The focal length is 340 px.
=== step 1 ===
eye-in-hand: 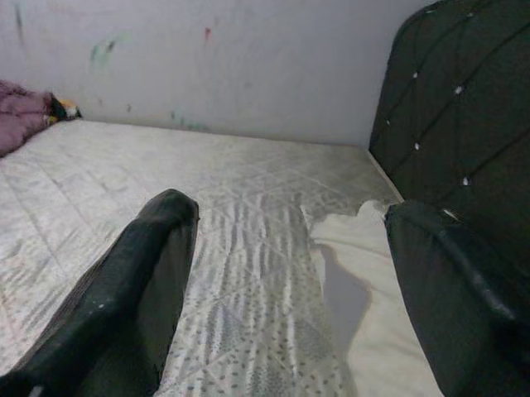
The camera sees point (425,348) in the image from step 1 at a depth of 8 cm.
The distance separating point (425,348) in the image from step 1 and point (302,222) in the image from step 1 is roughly 81 cm.
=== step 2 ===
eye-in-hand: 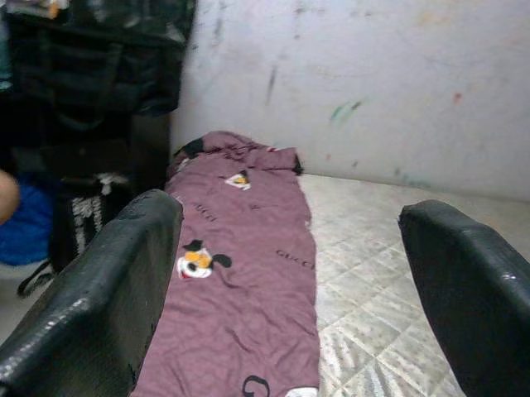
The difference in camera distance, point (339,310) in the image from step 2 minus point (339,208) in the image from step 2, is -46 cm.
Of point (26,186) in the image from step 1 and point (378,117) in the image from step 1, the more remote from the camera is point (378,117) in the image from step 1.
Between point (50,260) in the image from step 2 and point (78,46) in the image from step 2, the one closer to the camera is point (78,46) in the image from step 2.
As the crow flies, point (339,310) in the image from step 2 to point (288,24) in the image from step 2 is 105 cm.
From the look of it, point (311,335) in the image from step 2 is 58 cm from the camera.
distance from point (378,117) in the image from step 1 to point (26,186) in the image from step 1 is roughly 122 cm
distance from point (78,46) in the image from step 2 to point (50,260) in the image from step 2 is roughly 77 cm
